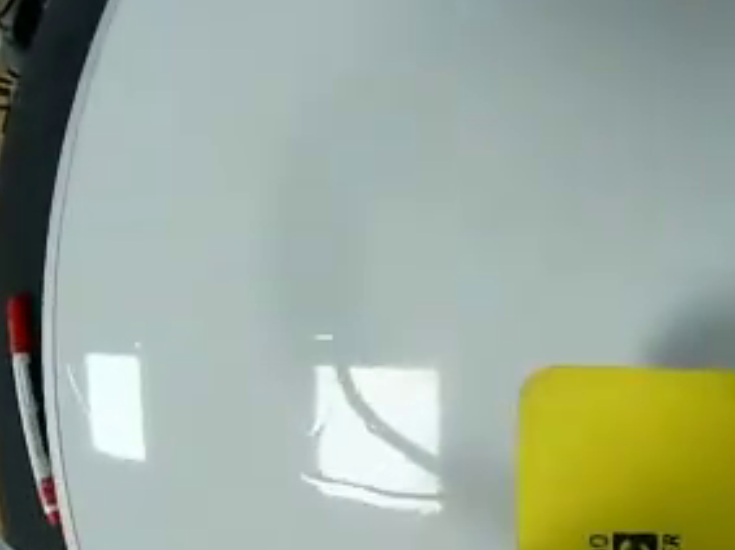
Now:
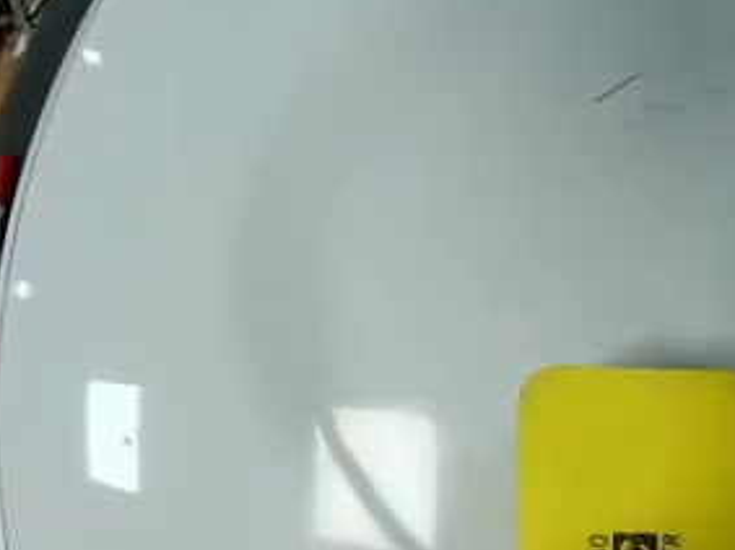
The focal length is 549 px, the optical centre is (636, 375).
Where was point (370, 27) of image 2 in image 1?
[409, 292]
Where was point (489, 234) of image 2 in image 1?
hidden
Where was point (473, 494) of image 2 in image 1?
out of view
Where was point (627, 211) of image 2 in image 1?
hidden
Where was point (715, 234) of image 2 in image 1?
hidden
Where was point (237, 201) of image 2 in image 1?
[320, 461]
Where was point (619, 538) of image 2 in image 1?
moved
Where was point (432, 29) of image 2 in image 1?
[477, 310]
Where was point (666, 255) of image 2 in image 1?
hidden
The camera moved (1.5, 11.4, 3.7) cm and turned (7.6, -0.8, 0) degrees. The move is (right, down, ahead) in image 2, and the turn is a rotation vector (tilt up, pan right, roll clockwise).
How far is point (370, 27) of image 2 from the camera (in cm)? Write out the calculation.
Match in image 1: (409, 292)
Lens distortion: too large to triangulate
Estimated depth ~ 14.3 cm
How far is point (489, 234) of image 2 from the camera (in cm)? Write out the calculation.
Match in image 1: hidden, so can't triangulate
Estimated depth ~ 14.0 cm
